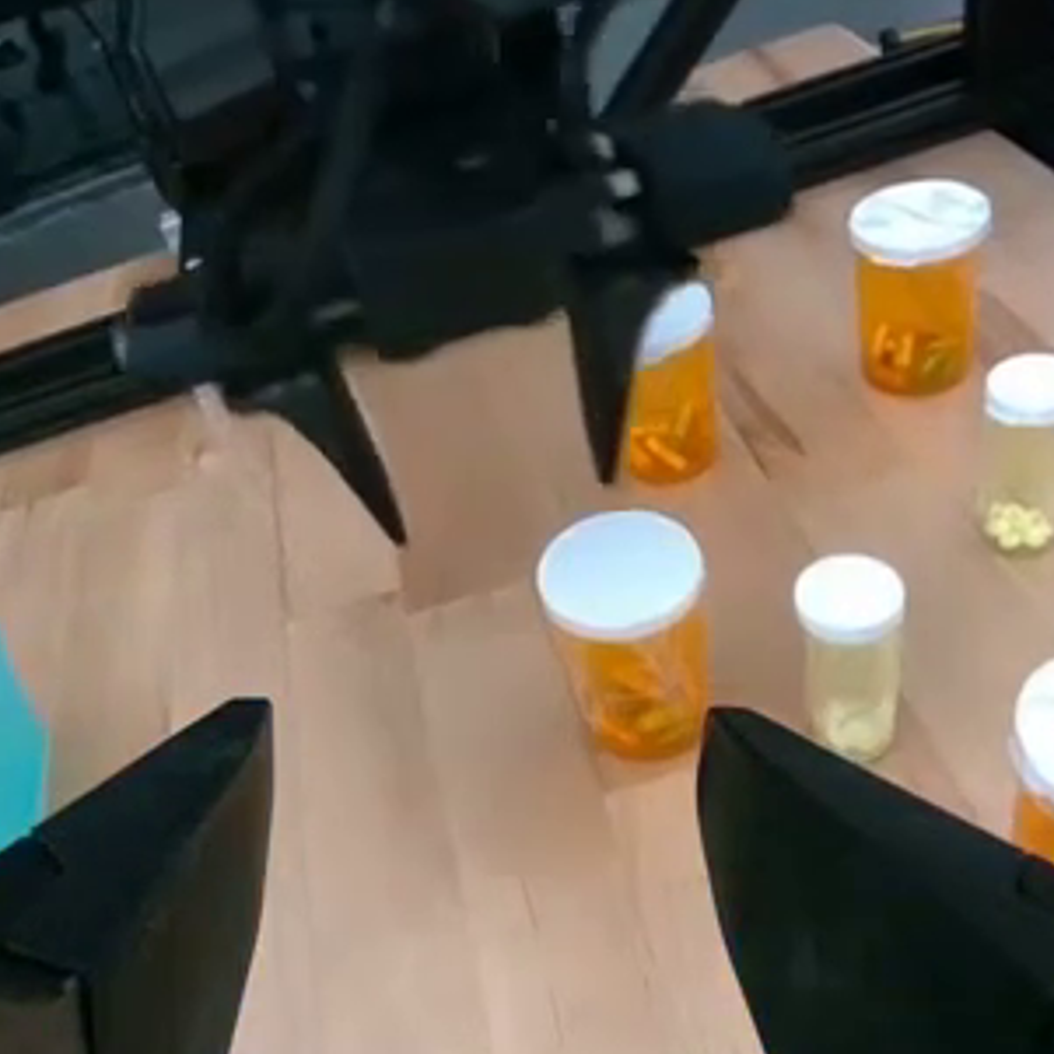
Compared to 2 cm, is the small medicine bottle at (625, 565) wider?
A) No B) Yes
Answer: B
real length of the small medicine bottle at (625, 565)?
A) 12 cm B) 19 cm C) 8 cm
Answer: C
